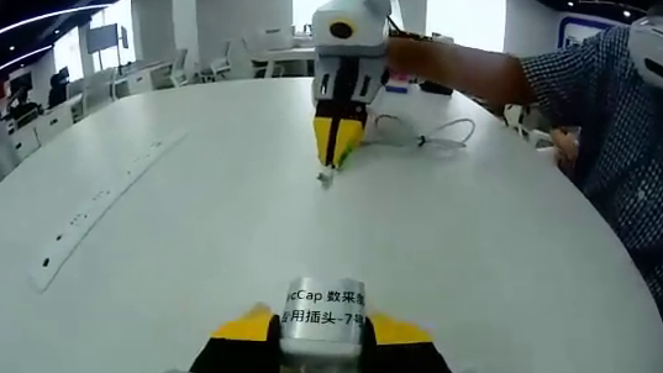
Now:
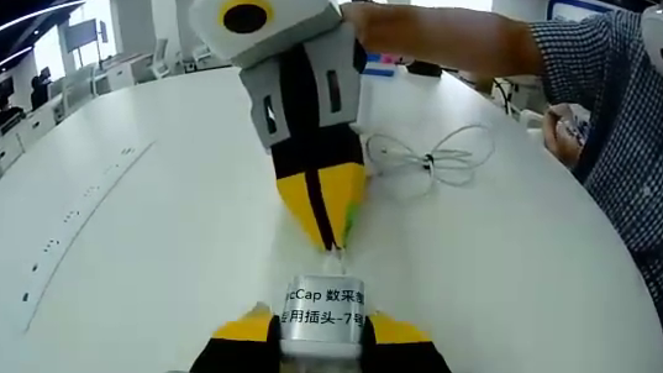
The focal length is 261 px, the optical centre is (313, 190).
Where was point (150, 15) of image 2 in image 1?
[171, 25]
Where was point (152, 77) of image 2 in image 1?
[171, 85]
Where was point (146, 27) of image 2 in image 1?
[166, 36]
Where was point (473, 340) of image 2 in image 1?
[471, 309]
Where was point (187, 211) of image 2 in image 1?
[215, 195]
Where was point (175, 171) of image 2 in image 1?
[204, 163]
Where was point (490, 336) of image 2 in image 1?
[487, 307]
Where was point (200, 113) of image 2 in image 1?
[225, 117]
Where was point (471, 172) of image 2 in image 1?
[472, 175]
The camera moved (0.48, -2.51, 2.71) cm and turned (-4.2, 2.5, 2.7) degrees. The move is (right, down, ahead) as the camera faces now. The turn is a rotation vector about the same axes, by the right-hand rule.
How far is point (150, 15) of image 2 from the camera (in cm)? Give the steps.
In image 1: (171, 25)
Lens distortion: too large to triangulate
Depth ≈ 249.0 cm
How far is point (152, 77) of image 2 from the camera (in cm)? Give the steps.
In image 1: (171, 85)
Lens distortion: too large to triangulate
Depth ≈ 260.9 cm
